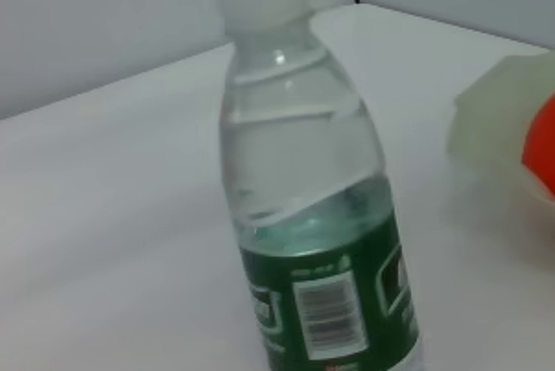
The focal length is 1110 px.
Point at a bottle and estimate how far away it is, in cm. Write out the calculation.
Pixel: (318, 240)
Edges: (232, 221), (389, 187)
Span in the image = sqrt((389 - 232)^2 + (221 - 187)^2) = 161 px
Actual span: about 5.7 cm
Distance from the camera = focal length * actual span / span in the image = 1110 * 5.7 / 161 = 39.3 cm
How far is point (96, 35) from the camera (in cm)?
95.7
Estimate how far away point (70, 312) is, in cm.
57.0
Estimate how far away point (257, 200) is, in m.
0.384
